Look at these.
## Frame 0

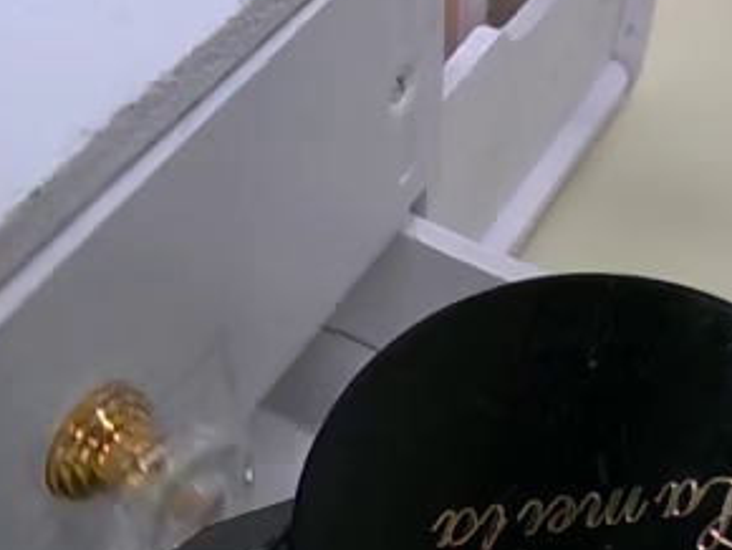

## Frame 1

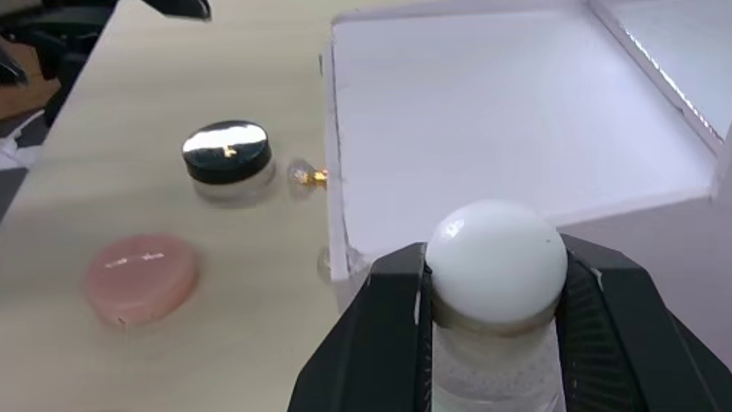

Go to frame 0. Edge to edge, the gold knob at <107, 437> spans 1.4 centimetres.
